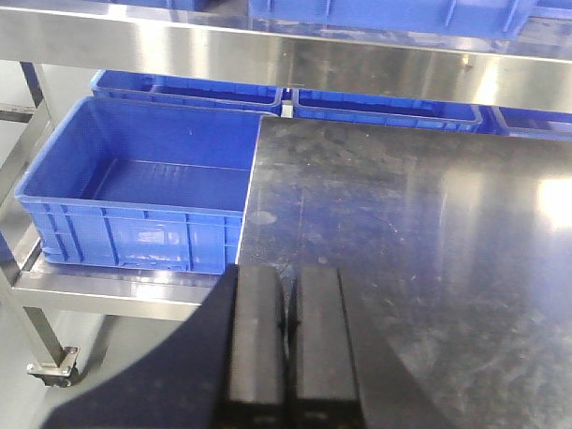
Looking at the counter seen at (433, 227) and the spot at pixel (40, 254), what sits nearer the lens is the counter seen at (433, 227).
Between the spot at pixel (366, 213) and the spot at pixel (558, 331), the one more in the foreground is the spot at pixel (558, 331).
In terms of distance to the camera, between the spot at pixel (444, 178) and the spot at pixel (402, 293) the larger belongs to the spot at pixel (444, 178).
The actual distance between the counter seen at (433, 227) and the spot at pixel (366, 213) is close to 6.1 centimeters.
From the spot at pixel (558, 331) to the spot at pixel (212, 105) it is 81.4 centimeters.
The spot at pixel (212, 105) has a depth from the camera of 100.9 centimeters.
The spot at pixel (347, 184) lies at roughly 46.2 centimeters from the camera.
